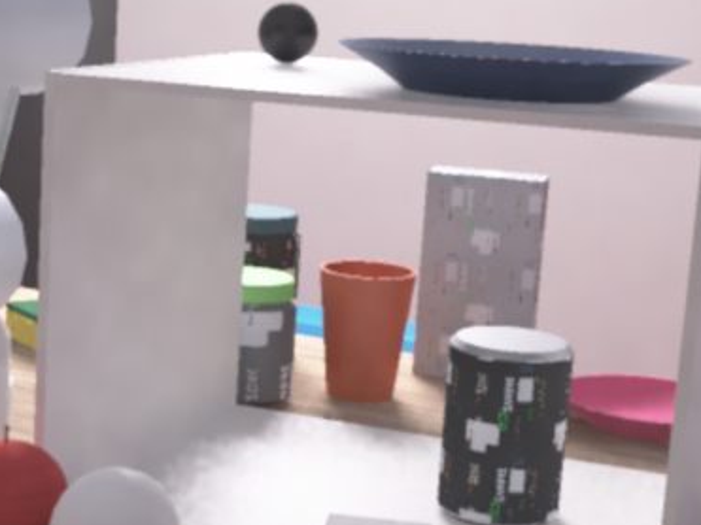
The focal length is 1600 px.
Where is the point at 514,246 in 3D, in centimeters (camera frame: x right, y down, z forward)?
(13.2, -1.3, 131.2)

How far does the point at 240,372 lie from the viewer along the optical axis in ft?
3.935

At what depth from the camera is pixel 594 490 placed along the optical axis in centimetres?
105.8

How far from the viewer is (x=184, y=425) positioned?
1.103 meters

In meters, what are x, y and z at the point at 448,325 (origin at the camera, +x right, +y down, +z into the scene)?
(0.081, 0.052, 1.335)

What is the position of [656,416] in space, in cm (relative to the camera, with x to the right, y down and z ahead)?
(23.4, 11.9, 125.9)

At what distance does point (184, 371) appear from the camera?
1092 millimetres

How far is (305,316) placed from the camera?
8.661 ft

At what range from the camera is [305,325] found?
2608 millimetres

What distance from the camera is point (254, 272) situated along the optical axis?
124.0 cm

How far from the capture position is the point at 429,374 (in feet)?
4.414

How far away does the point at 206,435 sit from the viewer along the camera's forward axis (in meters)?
1.112

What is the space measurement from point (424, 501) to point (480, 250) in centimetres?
35.3
